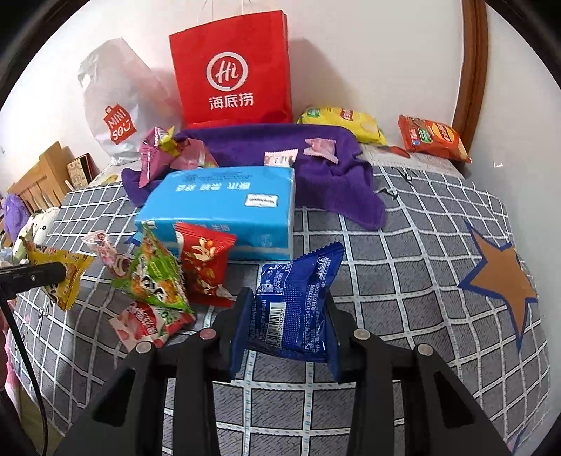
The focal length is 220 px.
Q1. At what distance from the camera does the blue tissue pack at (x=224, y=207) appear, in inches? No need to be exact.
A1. Roughly 7 inches.

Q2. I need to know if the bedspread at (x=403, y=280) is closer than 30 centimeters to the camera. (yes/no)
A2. Yes

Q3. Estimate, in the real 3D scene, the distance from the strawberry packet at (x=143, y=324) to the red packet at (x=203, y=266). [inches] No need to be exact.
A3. That's roughly 3 inches.

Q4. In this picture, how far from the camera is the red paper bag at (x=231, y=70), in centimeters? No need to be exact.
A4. Roughly 30 centimeters.

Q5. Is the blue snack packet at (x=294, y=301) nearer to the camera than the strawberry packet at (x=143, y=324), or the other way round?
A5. The blue snack packet is nearer the lens.

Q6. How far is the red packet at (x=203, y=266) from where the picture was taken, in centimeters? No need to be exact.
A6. Maybe 16 centimeters.

